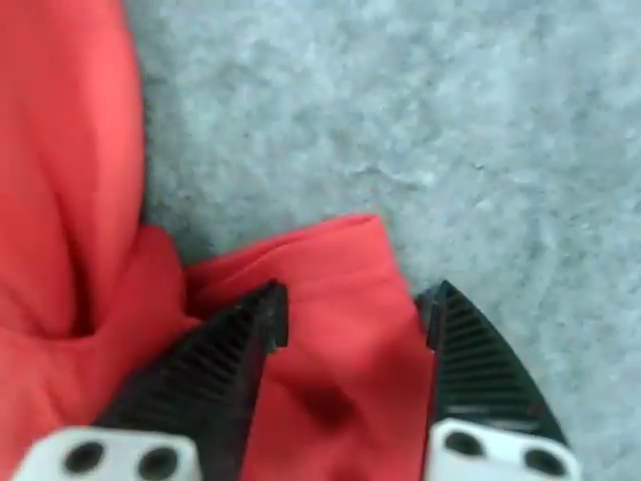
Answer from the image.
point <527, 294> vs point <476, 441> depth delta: 5 cm
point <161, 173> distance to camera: 11 cm
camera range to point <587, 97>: 10 cm
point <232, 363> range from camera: 10 cm
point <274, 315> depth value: 11 cm
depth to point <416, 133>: 11 cm
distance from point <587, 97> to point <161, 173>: 10 cm
